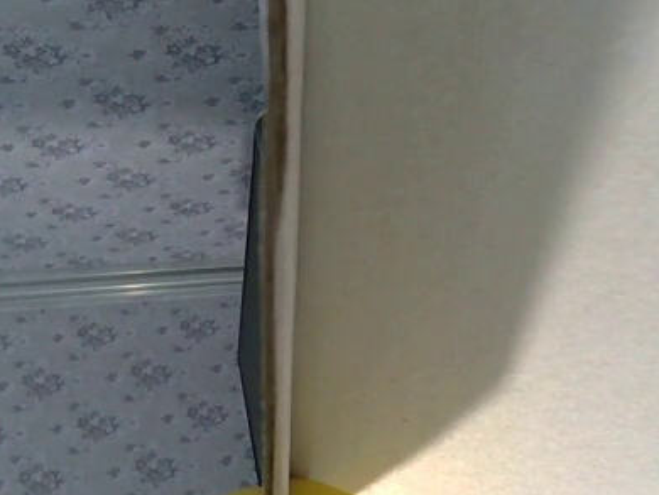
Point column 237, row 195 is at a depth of 74.7 cm.
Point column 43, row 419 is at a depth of 74.7 cm.
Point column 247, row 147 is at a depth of 67.6 cm.
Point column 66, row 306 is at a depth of 82.5 cm.
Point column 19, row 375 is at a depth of 76.9 cm.
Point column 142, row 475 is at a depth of 73.6 cm.
